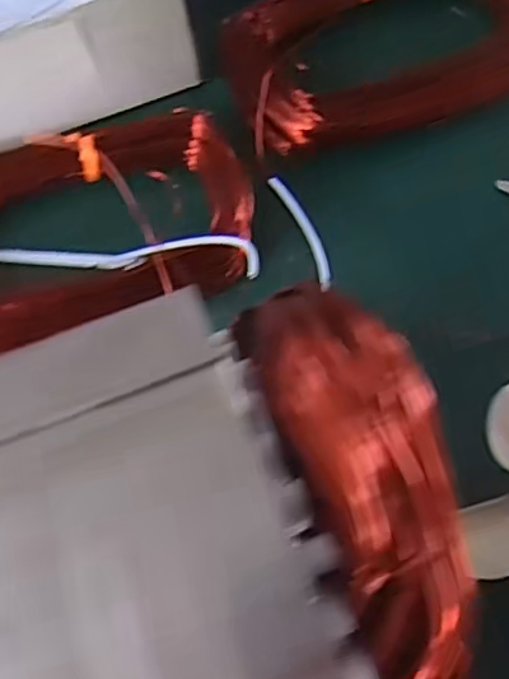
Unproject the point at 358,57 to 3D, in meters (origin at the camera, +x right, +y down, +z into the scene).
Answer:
(0.064, -0.174, 0.436)

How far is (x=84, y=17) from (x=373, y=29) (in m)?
0.185

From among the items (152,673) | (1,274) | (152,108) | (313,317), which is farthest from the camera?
(152,108)

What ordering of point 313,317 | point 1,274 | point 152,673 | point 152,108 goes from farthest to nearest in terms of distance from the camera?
point 152,108
point 1,274
point 313,317
point 152,673

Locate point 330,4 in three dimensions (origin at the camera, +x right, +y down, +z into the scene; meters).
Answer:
(0.045, -0.199, 0.418)

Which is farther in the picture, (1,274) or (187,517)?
(1,274)

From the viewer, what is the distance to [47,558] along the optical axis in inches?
4.63

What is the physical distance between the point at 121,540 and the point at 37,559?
0.045ft

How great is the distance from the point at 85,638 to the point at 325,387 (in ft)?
0.194

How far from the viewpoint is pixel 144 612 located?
4.43 inches

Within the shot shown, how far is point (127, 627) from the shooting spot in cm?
11.2

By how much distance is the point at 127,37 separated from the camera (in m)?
0.362

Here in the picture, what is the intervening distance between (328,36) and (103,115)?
15.0 centimetres

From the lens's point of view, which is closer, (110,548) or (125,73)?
(110,548)

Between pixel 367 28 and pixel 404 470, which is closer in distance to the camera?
pixel 404 470

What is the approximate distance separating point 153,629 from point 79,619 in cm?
1.2

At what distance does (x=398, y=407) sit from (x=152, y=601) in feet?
0.180

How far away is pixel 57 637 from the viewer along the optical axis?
11.2cm

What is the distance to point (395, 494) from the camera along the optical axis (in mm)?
125

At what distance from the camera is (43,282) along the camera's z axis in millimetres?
366

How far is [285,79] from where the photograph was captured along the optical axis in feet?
1.264

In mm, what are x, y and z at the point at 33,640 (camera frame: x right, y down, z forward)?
(-34, 46, 113)

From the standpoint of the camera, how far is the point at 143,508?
120mm
